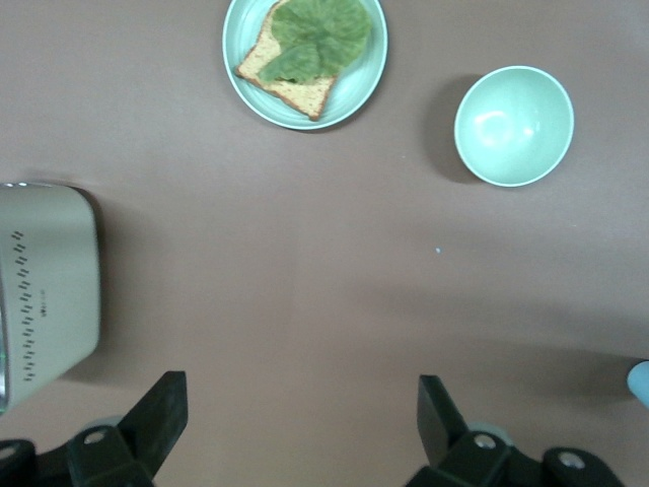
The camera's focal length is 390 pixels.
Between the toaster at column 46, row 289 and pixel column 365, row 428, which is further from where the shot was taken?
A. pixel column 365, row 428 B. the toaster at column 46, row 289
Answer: A
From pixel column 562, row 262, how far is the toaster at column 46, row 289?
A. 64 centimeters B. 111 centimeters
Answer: A
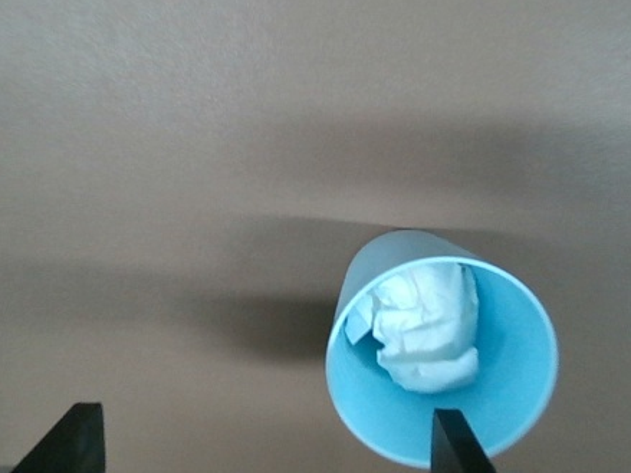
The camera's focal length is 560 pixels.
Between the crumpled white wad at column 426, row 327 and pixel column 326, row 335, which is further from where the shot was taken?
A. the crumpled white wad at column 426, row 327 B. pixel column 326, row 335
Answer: B
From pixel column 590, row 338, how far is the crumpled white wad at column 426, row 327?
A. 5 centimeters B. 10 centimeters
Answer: B
